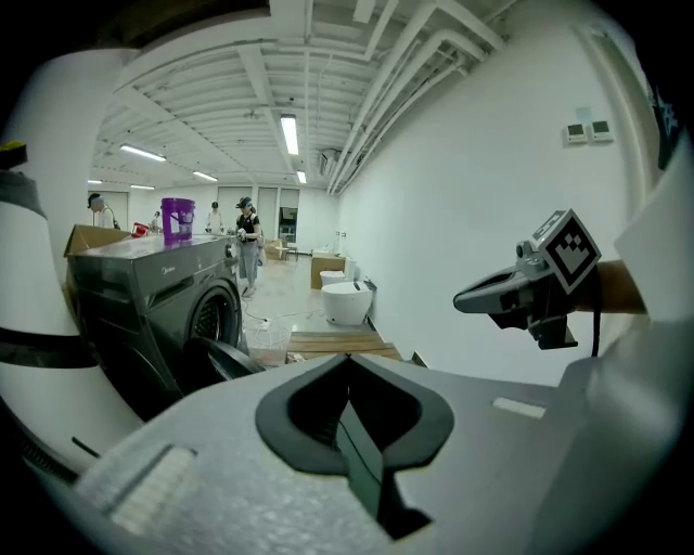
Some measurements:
1. How far does the spot at pixel [227, 263] lie from the point of view of this shot? Roughly is fine. Reply in plain English.
2 feet or so.
2. When you look at this photo, can you tell me which of the two, the spot at pixel [484, 189] or the spot at pixel [350, 263], is positioned farther away from the camera that took it? Reply in plain English.
That would be the spot at pixel [350, 263].
3. Compute the depth of the spot at pixel [337, 168] in camera coordinates. Roughly is fine. Reply in plain English.
Looks like 10 feet.
4. dist the spot at pixel [337, 168] to the spot at pixel [361, 246]? Roughly is fine. Reply in plain English.
I'd say 6 feet.
5. What is the depth value of the spot at pixel [239, 323]? Roughly is fine. Reply in plain English.
3 feet.
